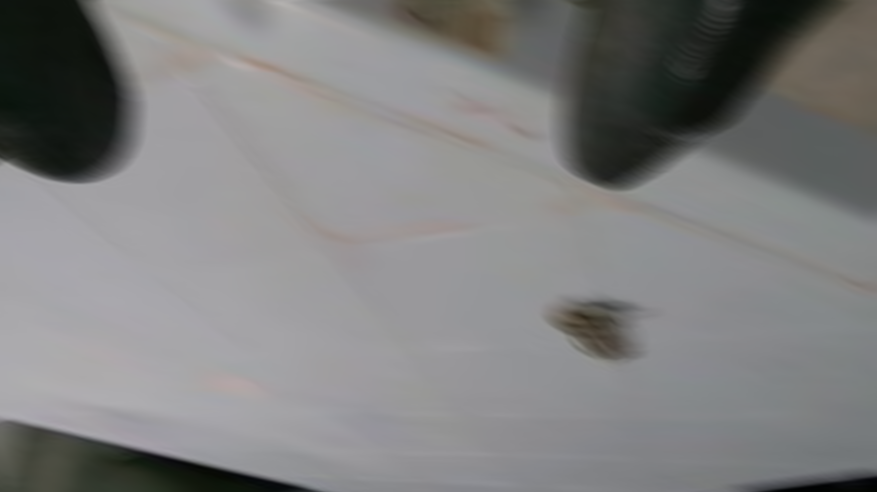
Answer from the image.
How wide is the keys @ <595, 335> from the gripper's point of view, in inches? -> 1.1 inches.
